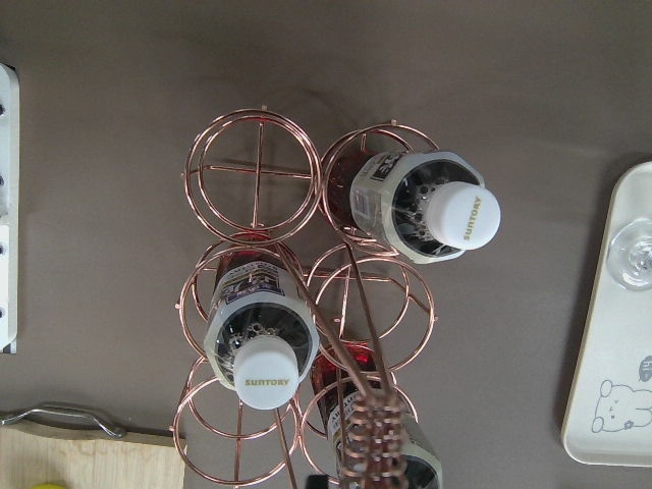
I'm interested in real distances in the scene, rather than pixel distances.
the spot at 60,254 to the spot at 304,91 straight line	260 millimetres
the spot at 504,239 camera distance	437 millimetres
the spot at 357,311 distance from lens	445 millimetres
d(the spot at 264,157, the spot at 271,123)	29 millimetres
